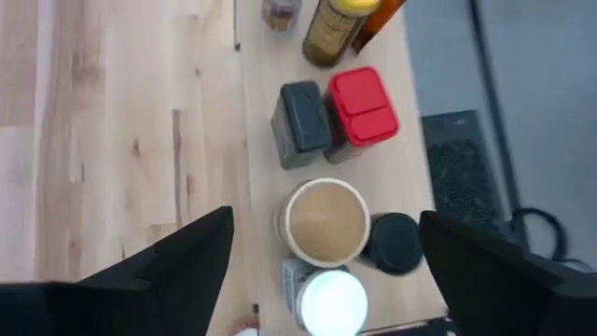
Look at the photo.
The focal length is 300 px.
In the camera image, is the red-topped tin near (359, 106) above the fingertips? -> yes
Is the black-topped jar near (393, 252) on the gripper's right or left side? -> right
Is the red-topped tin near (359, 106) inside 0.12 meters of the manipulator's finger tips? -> no
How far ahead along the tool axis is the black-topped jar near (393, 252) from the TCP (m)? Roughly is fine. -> 0.08 meters
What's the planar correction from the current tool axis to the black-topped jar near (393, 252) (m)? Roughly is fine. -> 0.05 meters right, 0.07 meters down
